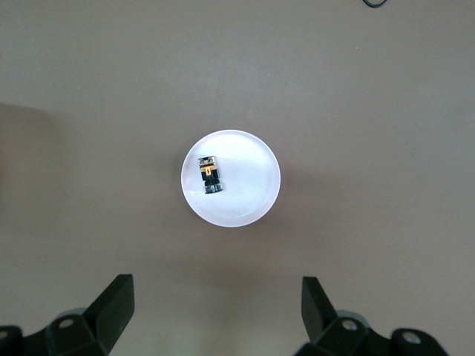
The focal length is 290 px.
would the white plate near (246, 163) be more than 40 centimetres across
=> No
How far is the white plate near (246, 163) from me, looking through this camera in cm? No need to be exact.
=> Roughly 54 centimetres
